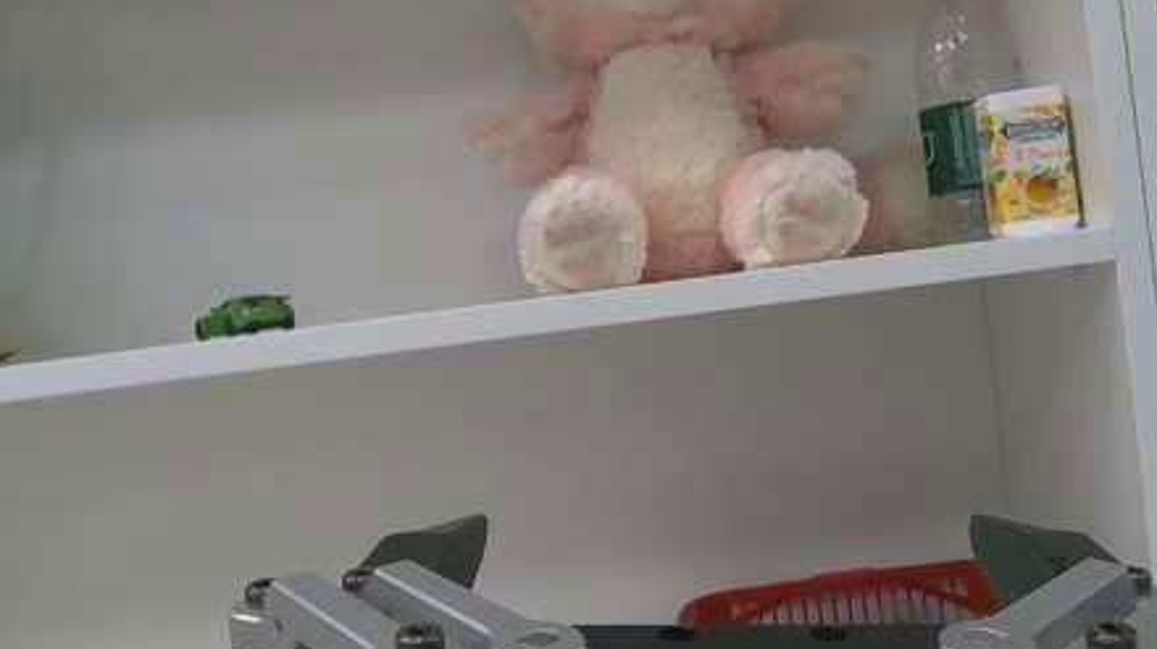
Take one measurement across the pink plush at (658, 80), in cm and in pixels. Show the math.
True size: about 20.0 cm
Edge pixels: (545, 95), (861, 55)
Size in the image = sqrt((861 - 545)^2 + (95 - 55)^2) = 319 px
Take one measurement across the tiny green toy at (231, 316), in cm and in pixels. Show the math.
True size: about 6.1 cm
Edge pixels: (196, 322), (290, 308)
Size in the image = sqrt((290 - 196)^2 + (322 - 308)^2) = 95 px
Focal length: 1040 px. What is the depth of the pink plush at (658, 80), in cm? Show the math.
Distance = focal length * true size / size in the image = 1040 * 20.0 / 319 = 65.2 cm
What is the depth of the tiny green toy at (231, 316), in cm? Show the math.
Distance = focal length * true size / size in the image = 1040 * 6.1 / 95 = 66.8 cm
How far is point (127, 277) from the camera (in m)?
0.767
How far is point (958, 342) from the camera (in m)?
0.769
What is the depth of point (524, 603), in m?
0.769
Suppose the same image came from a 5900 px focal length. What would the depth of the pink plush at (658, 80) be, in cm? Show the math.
Distance = focal length * true size / size in the image = 5900 * 20.0 / 319 = 369.9 cm
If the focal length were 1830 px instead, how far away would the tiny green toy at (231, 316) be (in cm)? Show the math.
Distance = focal length * true size / size in the image = 1830 * 6.1 / 95 = 117.5 cm
